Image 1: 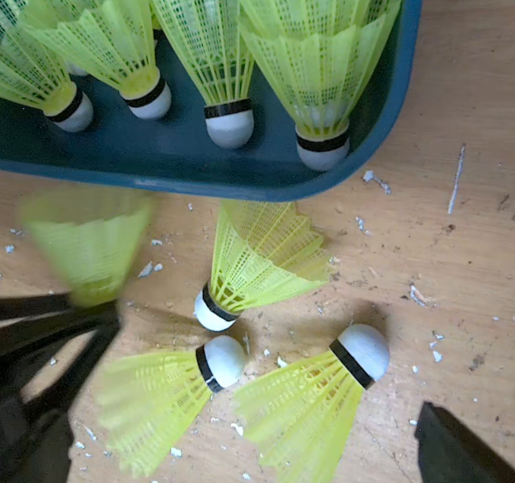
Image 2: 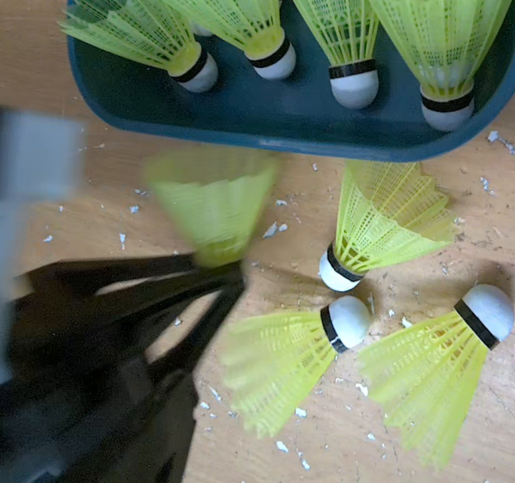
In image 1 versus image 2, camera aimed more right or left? Right
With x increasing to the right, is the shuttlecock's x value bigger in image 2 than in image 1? Yes
